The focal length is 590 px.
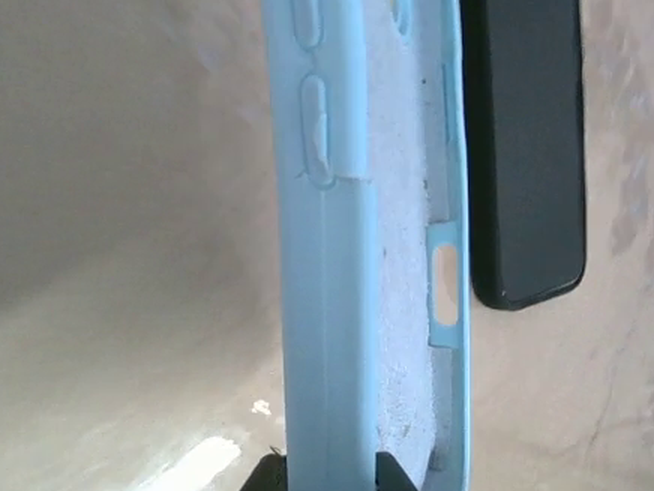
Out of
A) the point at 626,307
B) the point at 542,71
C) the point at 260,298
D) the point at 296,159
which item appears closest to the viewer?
the point at 296,159

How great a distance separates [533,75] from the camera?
0.776ft

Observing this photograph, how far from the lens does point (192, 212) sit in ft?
0.487

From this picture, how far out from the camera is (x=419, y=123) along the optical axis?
0.395ft

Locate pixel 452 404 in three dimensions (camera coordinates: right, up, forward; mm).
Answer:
(30, -38, 137)

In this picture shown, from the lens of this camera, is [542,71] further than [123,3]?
Yes

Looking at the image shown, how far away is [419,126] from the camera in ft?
0.395

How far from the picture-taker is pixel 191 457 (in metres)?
0.148

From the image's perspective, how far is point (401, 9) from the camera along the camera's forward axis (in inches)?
4.38

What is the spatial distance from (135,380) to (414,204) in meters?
0.077

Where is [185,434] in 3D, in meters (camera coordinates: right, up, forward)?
(-0.036, -0.048, 0.147)

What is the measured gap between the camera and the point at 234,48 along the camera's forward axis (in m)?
0.157

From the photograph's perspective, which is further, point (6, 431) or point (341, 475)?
point (6, 431)

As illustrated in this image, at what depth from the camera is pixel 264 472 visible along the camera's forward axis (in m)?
0.082

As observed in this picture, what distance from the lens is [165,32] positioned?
143 millimetres

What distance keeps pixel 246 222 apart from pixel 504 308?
0.123 m

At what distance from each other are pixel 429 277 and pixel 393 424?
0.107 feet

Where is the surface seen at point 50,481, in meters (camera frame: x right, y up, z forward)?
(-0.061, -0.052, 0.125)

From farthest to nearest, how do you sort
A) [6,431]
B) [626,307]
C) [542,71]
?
1. [626,307]
2. [542,71]
3. [6,431]

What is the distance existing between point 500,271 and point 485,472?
8.6 centimetres

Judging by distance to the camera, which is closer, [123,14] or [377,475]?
[377,475]

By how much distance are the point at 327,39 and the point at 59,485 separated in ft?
0.372

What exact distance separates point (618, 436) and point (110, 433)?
30.3 cm
